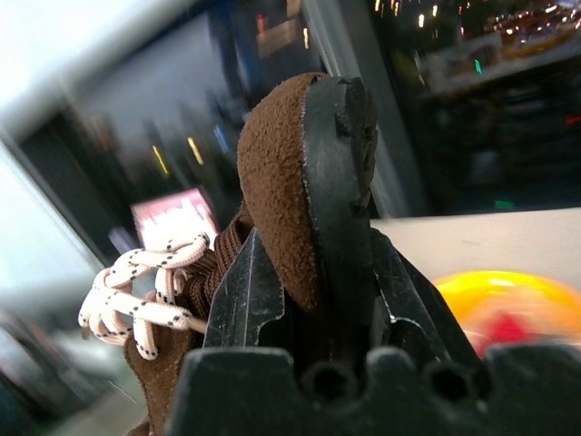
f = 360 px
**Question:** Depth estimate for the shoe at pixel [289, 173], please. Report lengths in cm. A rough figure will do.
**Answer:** 6 cm

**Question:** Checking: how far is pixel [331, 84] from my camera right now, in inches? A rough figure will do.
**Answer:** 3 in

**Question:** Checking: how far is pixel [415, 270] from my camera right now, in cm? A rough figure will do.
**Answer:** 7 cm

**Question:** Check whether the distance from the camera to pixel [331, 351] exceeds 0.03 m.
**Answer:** yep

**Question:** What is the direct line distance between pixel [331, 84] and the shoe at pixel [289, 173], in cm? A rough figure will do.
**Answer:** 2 cm

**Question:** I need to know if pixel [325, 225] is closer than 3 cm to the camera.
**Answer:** nope

